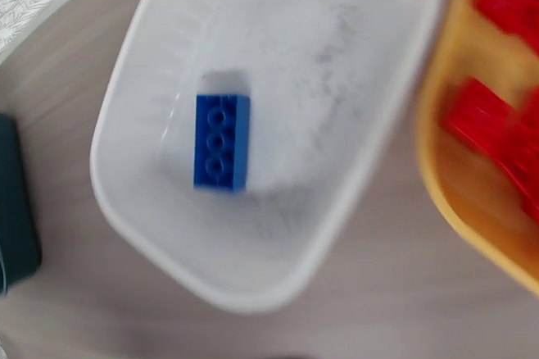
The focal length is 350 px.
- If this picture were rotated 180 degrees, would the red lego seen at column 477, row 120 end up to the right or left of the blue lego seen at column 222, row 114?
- left
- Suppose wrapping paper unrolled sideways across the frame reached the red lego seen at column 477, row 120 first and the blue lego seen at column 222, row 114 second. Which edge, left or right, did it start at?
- right
